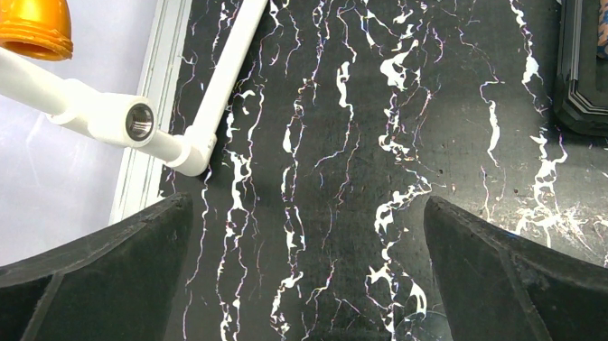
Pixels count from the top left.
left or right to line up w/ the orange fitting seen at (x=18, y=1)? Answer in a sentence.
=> I'd say left.
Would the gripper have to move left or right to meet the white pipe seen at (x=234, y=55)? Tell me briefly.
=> My answer: left.
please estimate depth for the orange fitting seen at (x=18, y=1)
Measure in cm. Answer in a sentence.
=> The camera is 11.2 centimetres from the orange fitting seen at (x=18, y=1).
